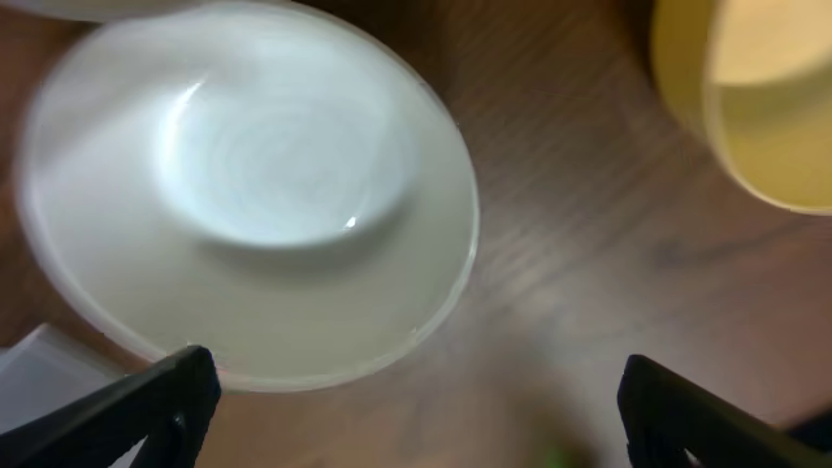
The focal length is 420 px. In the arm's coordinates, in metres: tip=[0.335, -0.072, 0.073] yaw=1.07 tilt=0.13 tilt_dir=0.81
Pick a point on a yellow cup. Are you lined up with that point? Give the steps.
Yellow cup: at (754, 104)
Going straight down, the gripper lands at: (386, 223)
Offset right in the image ≈ 0.142 m
Offset up in the image ≈ 0.046 m
Image right, in the arm's axes = (cos(yaw), sin(yaw)) = (cos(1.07), sin(1.07)) = (0.480, 0.877)
Image up, in the arm's axes = (-sin(yaw), cos(yaw)) = (-0.877, 0.480)
Move = offset right × image right + offset up × image up = 0.142 × (0.480, 0.877) + 0.046 × (-0.877, 0.480) = (0.028, 0.147) m
Goal = tip + move = (0.335, -0.072) + (0.028, 0.147) = (0.363, 0.075) m
Length of the move = √(0.028² + 0.147²) = 0.150 m
Lined up (within 0.02 m)? 0.150 ≥ 0.02, so no
